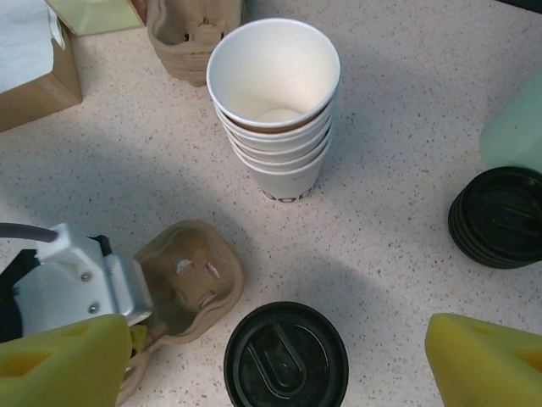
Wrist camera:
- lateral offset of the black lid at (284, 359) from the gripper fingers?
- right by 0.7 centimeters
- What is the projected distance from the fingertips to the black lid at (284, 359) along the approach direction?
- 8.9 centimeters
- Would you say the top lid at (503, 197) is less than 20 centimeters from the gripper's fingertips?
- no
- Does pointing the jaws straight at the black lid at (284, 359) require an upward or a downward shift in the gripper camera image?
- down
